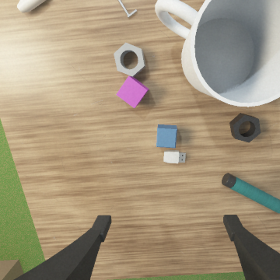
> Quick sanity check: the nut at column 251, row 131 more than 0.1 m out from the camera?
yes
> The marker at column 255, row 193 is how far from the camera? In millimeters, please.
Approximately 267 mm.
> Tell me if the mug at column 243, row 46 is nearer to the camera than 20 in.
yes
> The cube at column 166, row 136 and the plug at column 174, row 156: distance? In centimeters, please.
3.7 cm or so.
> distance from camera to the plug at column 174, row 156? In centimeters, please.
Close to 27.7 cm.
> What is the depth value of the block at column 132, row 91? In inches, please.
9.6 in or so.
